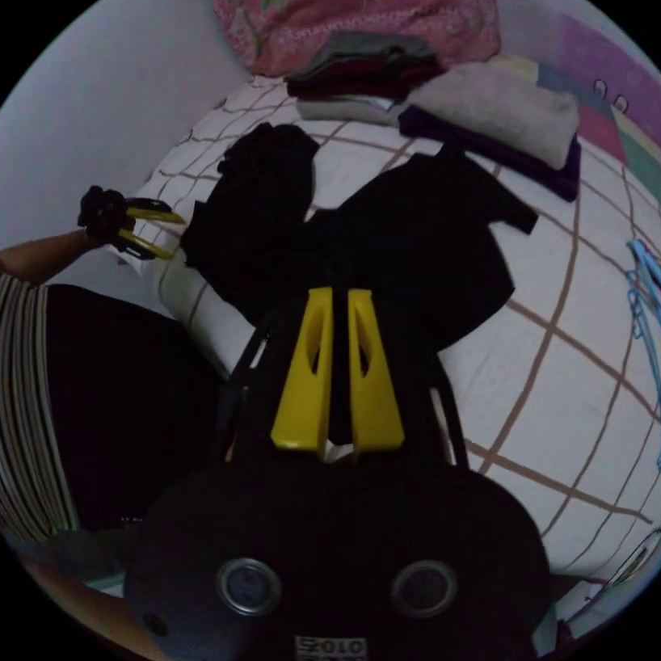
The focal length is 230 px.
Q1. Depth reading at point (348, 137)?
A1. Roughly 391mm.

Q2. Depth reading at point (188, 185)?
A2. Roughly 551mm.

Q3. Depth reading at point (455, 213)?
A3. Roughly 281mm.

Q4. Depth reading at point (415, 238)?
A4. Roughly 295mm.

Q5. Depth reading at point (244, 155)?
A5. Roughly 434mm.

